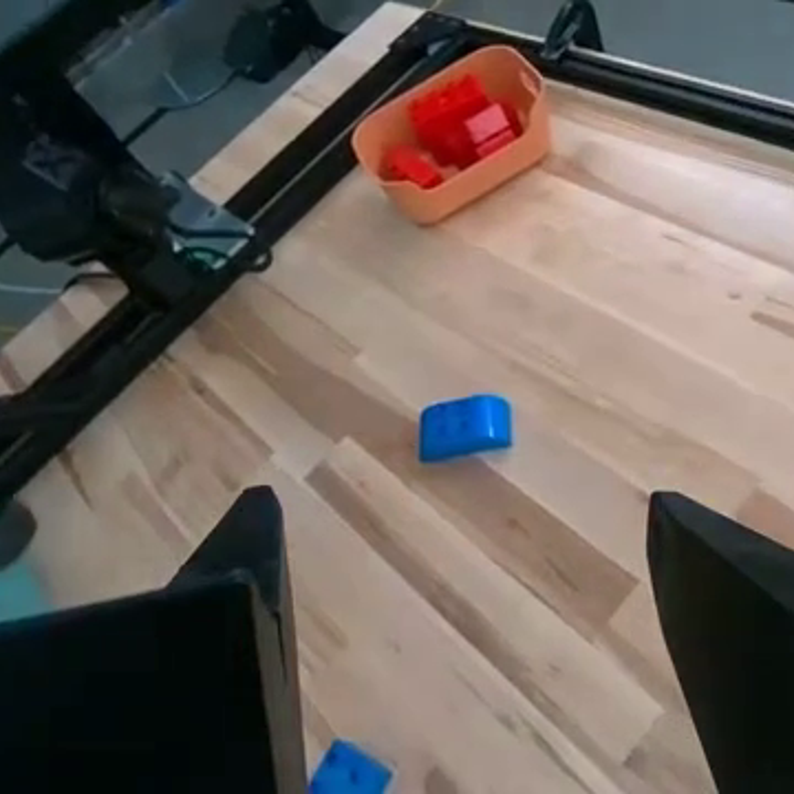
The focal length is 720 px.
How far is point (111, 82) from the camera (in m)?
2.859
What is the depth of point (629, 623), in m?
0.387
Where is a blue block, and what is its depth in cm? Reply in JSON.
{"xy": [464, 426], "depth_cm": 46.2}
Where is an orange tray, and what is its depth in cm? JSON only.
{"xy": [512, 80], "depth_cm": 60.3}
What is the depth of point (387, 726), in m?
0.400
